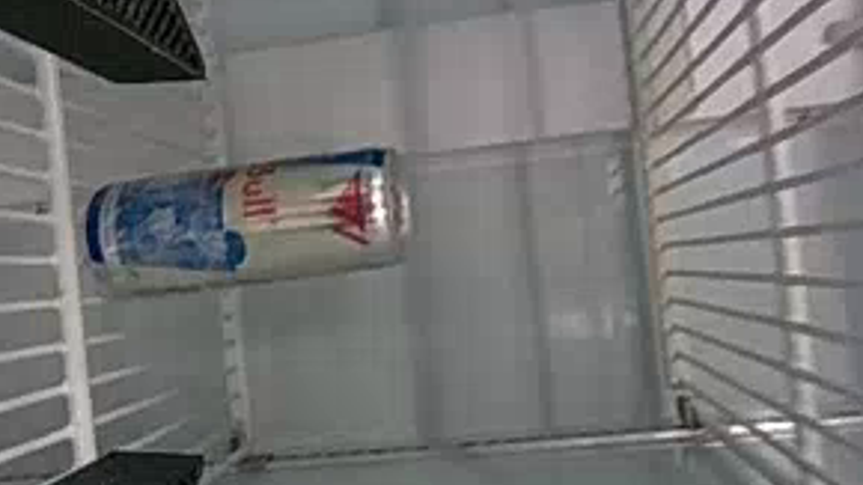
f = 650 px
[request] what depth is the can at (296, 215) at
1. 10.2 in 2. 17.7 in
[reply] 1
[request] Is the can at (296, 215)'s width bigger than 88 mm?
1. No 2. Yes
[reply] 1
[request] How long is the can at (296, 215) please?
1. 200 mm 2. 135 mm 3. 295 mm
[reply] 2
